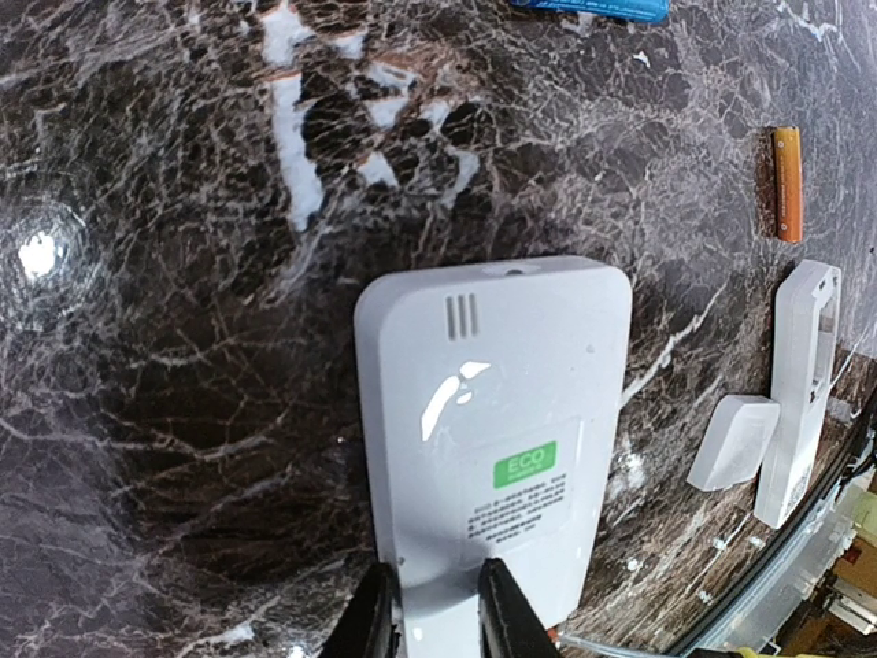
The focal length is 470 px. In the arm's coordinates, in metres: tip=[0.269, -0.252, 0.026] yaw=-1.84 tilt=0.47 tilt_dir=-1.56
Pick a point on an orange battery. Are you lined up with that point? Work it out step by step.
Orange battery: pixel (787, 137)
Spot straight below the gripper: (438, 579)
Gap right in the picture ~ 0.142 m
Gap up in the picture ~ 0.106 m
Picture right, in the arm's axes = (cos(yaw), sin(yaw)) = (cos(-1.84), sin(-1.84)) = (-0.266, -0.964)
Picture up, in the arm's axes = (-sin(yaw), cos(yaw)) = (0.964, -0.266)
Move = gap right * picture right + gap up * picture up = 0.142 * (-0.266, -0.964) + 0.106 * (0.964, -0.266) = (0.064, -0.165) m
Goal = tip + move = (0.269, -0.252) + (0.064, -0.165) = (0.333, -0.417) m
Distance to move = sqrt(0.064**2 + (-0.165)**2) = 0.177 m
Lined up (within 0.02 m)? 0.177 >= 0.02, so no
